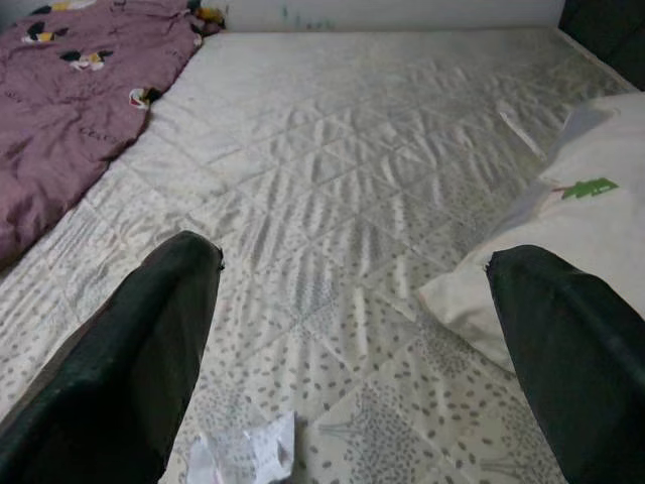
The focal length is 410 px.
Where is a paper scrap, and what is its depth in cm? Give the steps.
Position in the image: (244, 456)
Endpoints: (190, 447), (294, 447)
Size in pixels = 294 − 190 = 104 px
True size ≈ 9.6 cm
Depth = focal length × true size ÷ size in pixels = 410 × 9.6 ÷ 104 = 37.8 cm
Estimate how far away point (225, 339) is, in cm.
47.1
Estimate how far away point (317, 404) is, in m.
0.411
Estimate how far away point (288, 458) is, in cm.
34.8
